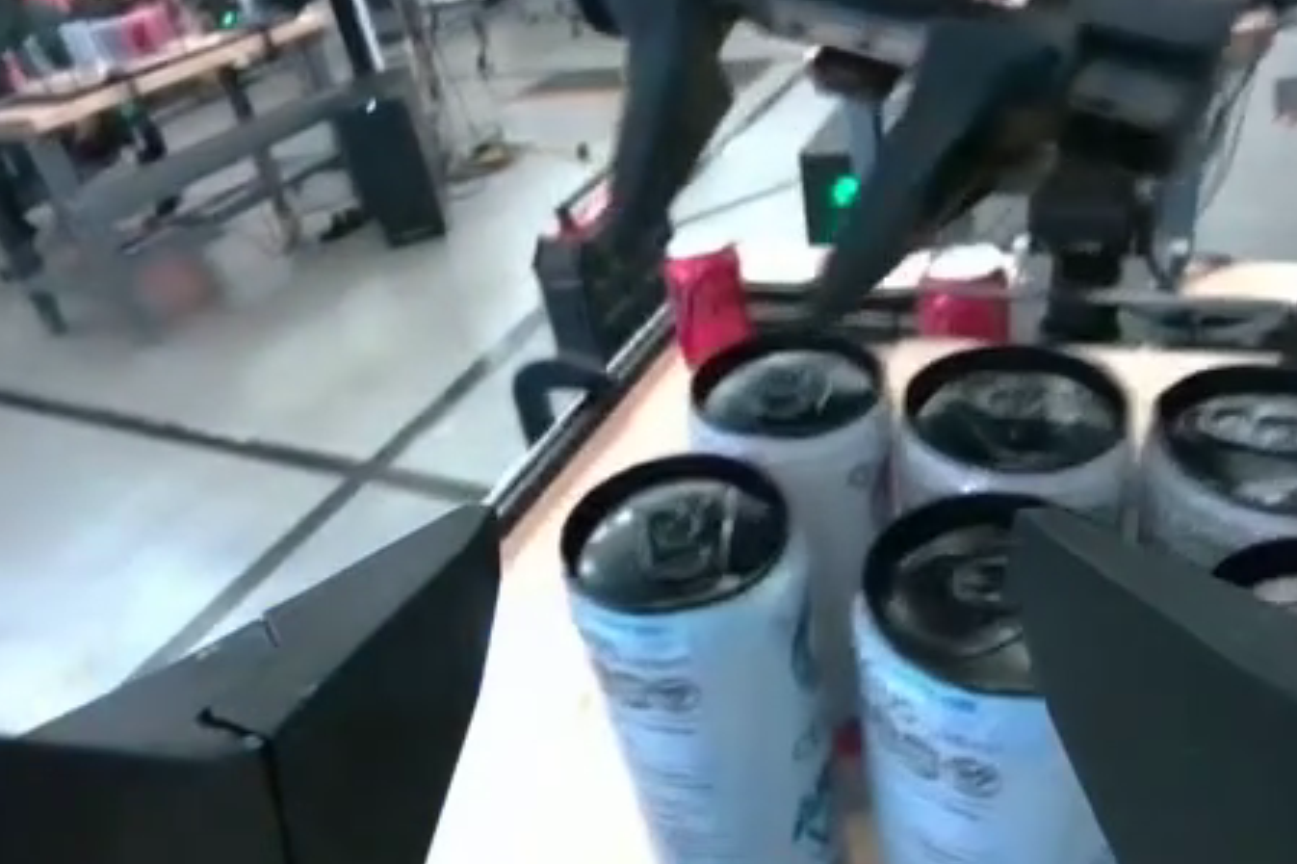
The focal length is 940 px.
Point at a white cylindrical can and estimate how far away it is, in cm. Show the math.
Location: (1012, 408)
Edges: (901, 425), (1129, 438)
Apparent size = sqrt((1129 - 901)^2 + (438 - 425)^2) = 228 px
Actual size ≈ 5.1 cm
Distance = focal length * actual size / apparent size = 940 * 5.1 / 228 = 21.0 cm
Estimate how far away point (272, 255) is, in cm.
391.3
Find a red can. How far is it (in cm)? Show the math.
Location: (712, 313)
Edges: (670, 305), (744, 290)
Apparent size = sqrt((744 - 670)^2 + (305 - 290)^2) = 76 px
Actual size ≈ 6.4 cm
Distance = focal length * actual size / apparent size = 940 * 6.4 / 76 = 79.2 cm
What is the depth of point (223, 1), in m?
3.677
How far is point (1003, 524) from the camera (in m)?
0.196
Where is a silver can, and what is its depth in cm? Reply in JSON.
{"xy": [1289, 455], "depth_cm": 19.7}
